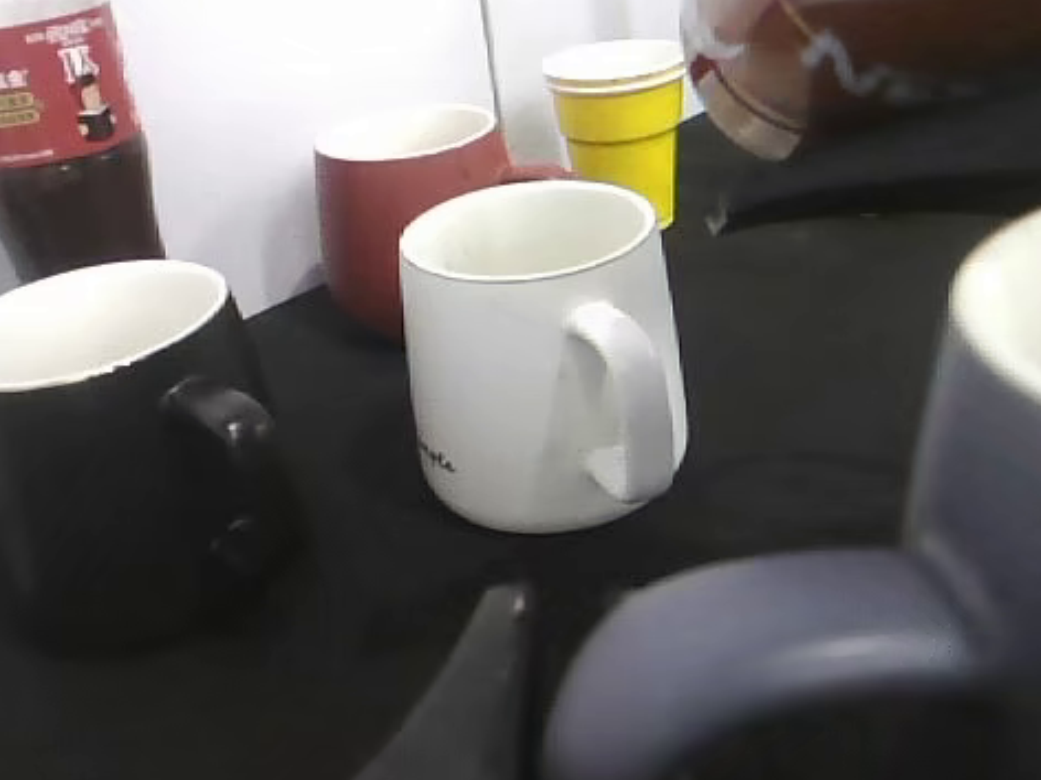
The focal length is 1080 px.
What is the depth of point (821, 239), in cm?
51.0
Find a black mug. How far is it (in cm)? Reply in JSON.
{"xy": [98, 437], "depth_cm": 28.4}
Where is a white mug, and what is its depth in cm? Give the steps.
Pixel: (537, 349)
Edges: (409, 369), (677, 342)
Size in pixels = sqrt((677 - 409)**2 + (369 - 342)**2) = 269 px
Physical size ~ 8.4 cm
Depth = focal length * physical size / size in pixels = 1080 * 8.4 / 269 = 33.7 cm
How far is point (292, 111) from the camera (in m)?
0.51
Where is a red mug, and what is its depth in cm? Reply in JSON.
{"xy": [409, 197], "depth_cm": 43.9}
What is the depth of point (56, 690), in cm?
29.7
